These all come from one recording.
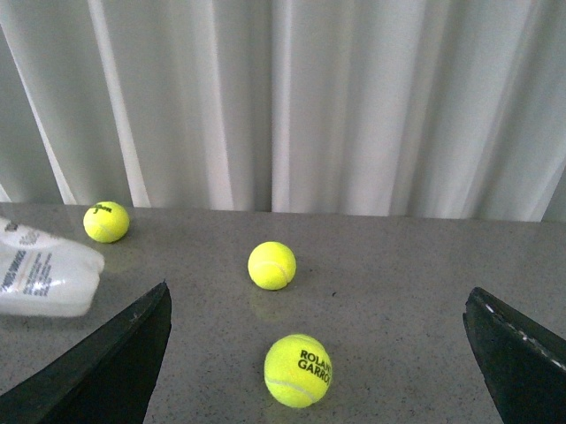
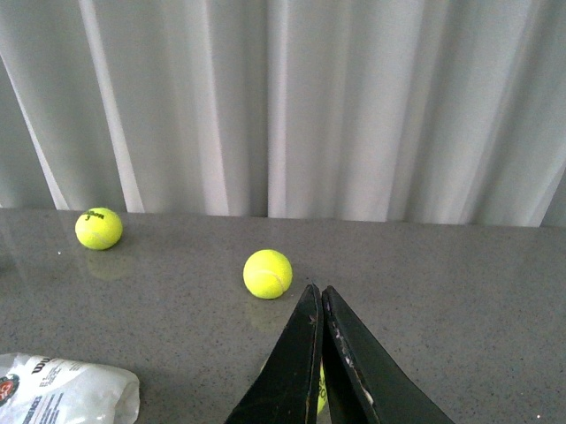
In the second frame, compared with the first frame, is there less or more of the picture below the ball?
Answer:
More
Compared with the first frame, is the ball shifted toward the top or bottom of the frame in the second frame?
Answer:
Top
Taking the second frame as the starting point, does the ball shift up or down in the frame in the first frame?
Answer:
Down
